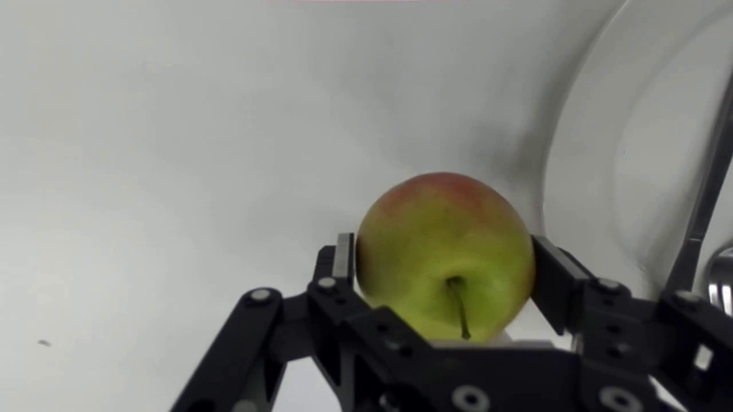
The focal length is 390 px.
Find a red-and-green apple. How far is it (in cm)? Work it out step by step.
Position in the image: (446, 253)
Edge pixels: (370, 208), (524, 304)
Apparent size = sqrt((524 - 370)^2 + (304 - 208)^2) = 181 px
True size: about 6.6 cm
Distance = focal length * true size / apparent size = 390 * 6.6 / 181 = 14.2 cm
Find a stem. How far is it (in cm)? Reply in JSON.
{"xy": [454, 281], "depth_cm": 14.0}
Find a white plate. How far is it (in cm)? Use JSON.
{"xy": [639, 110], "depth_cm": 20.6}
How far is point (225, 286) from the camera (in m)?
0.25
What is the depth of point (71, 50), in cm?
19.8
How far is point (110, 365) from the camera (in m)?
0.27
